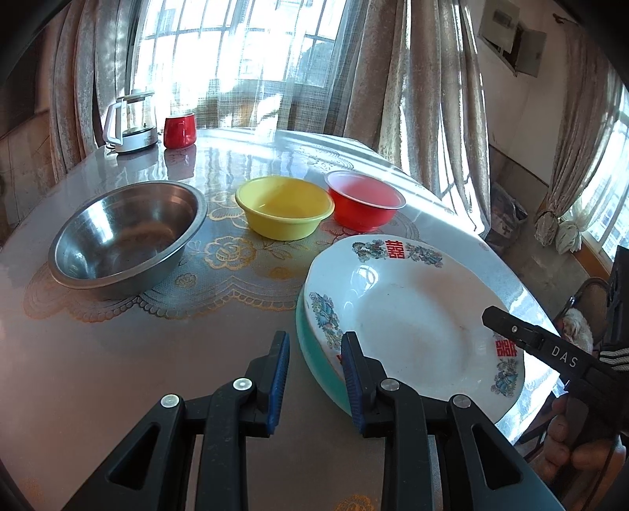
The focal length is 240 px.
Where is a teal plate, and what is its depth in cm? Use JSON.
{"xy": [319, 368], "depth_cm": 13.4}
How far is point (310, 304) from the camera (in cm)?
15.3
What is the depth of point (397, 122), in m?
0.800
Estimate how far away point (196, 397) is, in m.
0.135
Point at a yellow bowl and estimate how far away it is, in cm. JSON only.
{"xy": [282, 208], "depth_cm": 31.7}
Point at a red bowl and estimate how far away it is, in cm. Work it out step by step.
Position in the image: (357, 212)
Endpoints: (328, 190), (394, 215)
Size in pixels = √((394 - 328)² + (215 - 190)²) = 71 px
Physical size ≈ 8.9 cm
Depth = focal length · physical size / size in pixels = 240 · 8.9 / 71 = 30.1 cm
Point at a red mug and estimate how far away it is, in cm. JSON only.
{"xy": [180, 128], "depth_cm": 43.8}
